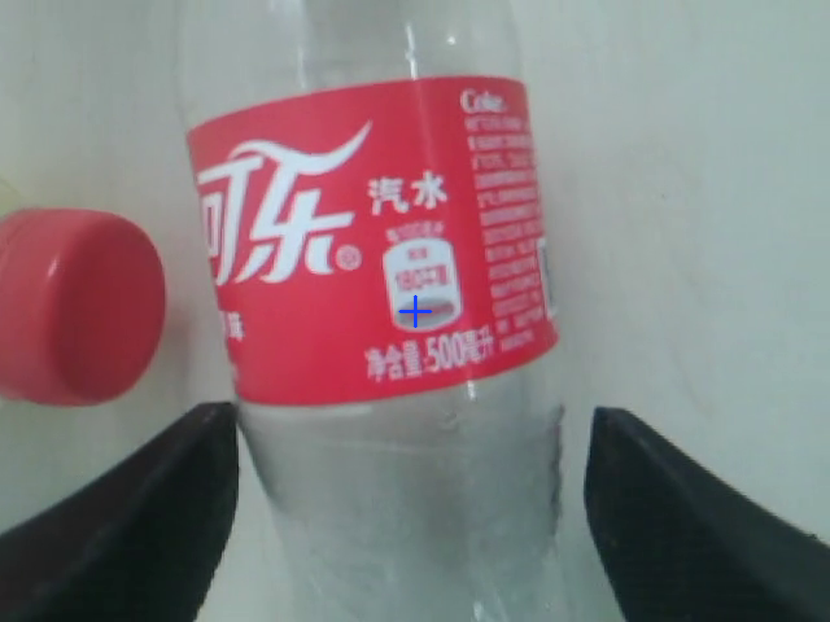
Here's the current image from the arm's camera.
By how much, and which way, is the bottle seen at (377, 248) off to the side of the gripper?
left: 0.006 m
